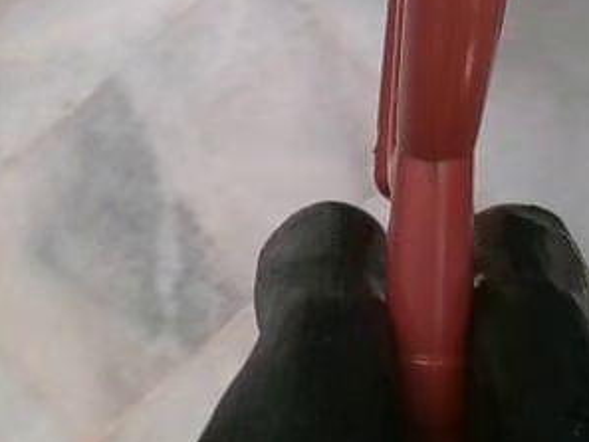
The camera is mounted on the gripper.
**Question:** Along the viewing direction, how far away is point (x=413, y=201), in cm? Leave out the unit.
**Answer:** 7.4

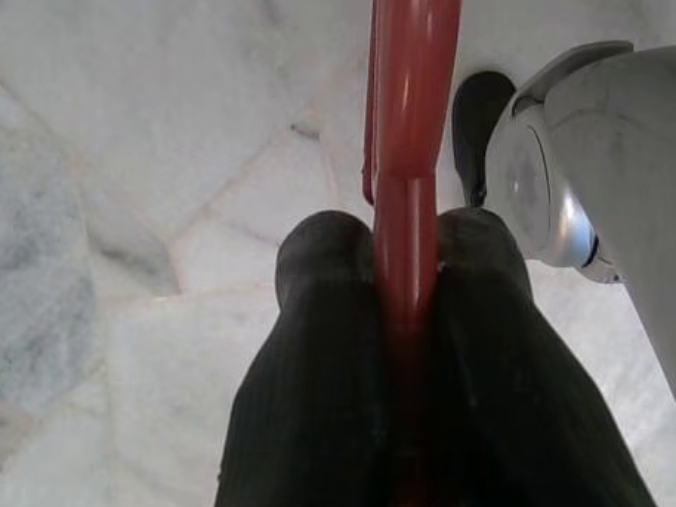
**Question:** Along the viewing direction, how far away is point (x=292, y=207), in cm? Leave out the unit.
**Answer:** 62.4

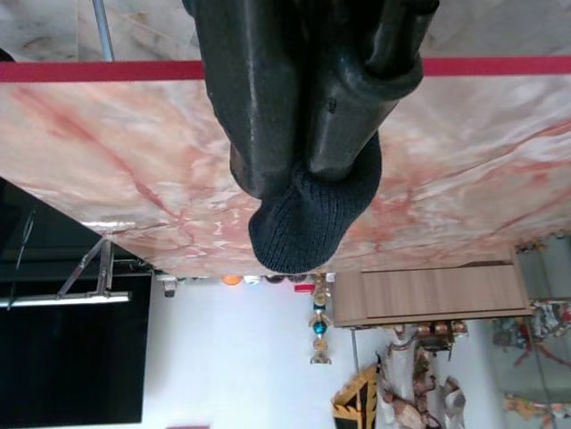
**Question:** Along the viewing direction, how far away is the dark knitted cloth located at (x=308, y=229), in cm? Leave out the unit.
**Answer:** 8.6

